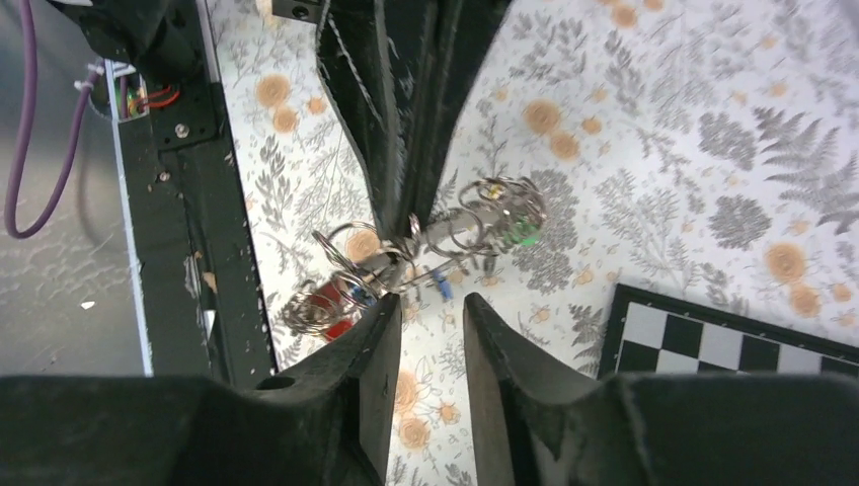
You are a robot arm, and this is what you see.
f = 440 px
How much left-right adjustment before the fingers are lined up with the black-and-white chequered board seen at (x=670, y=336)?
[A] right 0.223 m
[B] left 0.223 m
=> A
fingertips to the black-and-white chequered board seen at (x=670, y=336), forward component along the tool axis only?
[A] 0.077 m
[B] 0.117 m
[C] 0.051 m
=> B
